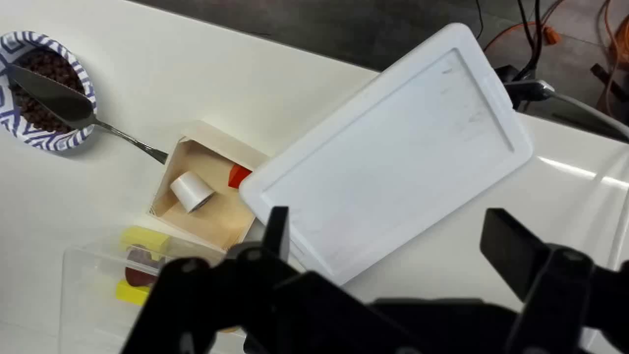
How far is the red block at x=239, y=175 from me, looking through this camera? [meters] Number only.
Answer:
0.480
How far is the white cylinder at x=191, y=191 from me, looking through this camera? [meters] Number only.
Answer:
0.477
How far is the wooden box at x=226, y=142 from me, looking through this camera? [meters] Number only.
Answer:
0.479
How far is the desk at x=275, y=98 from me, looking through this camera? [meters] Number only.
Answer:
0.476
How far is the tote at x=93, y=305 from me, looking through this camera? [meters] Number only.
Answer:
0.592
